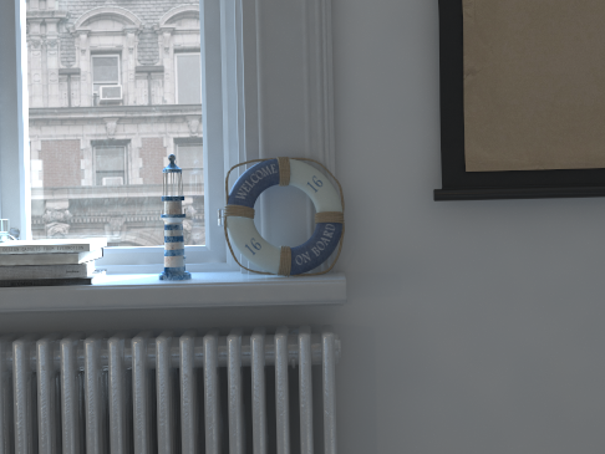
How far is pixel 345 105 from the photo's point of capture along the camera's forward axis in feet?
7.03

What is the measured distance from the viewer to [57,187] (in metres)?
2.28

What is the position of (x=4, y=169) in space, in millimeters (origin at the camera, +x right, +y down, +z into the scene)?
(-605, -117, 2255)

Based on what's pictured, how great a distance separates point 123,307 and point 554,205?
0.85 m

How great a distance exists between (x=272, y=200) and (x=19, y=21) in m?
0.65

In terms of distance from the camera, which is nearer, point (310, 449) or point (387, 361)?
point (310, 449)

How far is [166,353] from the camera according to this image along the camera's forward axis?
2.02 meters

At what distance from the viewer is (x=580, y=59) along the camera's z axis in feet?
6.87

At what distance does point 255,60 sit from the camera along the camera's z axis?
213cm

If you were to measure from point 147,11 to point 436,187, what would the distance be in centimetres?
69

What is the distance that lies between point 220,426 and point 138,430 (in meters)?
0.16

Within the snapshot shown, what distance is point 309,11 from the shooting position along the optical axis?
2116mm

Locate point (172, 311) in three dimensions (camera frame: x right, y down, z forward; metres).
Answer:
(-0.25, 0.16, 2.16)

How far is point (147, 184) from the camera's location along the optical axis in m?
2.28

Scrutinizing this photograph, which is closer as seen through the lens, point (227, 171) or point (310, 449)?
point (310, 449)

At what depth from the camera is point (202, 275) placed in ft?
7.03

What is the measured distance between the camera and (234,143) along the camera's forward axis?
2219 mm

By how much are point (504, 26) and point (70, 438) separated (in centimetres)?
112

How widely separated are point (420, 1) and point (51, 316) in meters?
0.94

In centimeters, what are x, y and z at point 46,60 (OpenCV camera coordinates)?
(-52, -34, 227)

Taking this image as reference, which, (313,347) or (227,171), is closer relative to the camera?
(313,347)
